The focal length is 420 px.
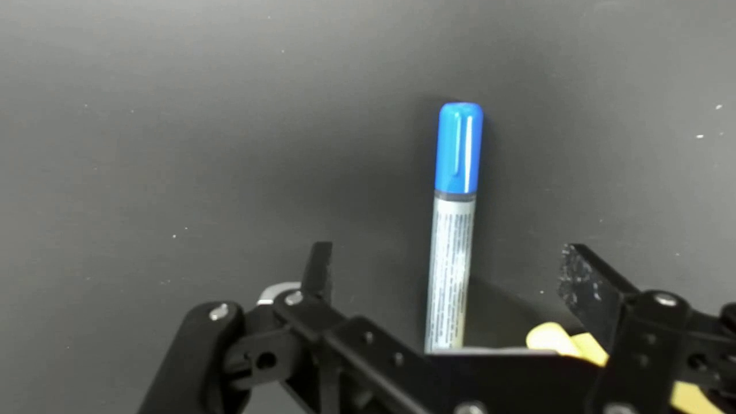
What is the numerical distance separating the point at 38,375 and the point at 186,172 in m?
0.15

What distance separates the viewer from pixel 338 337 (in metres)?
0.09

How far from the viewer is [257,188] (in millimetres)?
197

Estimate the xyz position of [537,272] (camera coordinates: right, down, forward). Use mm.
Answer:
(81, 31, 205)

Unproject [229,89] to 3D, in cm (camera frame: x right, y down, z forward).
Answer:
(-6.1, -5.2, 18.4)

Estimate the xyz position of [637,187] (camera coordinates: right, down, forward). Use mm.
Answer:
(120, -10, 190)

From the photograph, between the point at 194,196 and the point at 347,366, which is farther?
the point at 194,196

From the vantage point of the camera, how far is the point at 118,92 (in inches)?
7.33

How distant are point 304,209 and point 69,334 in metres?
0.15

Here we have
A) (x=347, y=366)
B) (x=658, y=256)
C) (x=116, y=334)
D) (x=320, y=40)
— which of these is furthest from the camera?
(x=116, y=334)

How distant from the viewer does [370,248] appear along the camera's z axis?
0.20 meters

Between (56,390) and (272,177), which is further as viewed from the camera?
(56,390)

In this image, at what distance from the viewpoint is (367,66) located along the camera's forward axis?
17.9cm

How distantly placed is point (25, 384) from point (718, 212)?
369 millimetres

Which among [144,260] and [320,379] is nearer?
[320,379]

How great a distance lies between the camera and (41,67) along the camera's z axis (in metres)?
0.18

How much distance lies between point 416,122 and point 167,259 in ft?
0.46

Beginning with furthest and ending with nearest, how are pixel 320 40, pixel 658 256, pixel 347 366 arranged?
pixel 658 256 → pixel 320 40 → pixel 347 366

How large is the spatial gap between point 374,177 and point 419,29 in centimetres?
6.5

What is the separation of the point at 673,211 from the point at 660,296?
3.90 inches

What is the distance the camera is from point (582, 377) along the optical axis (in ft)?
0.29

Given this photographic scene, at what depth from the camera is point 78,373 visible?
23.5 centimetres

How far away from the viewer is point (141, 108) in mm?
188
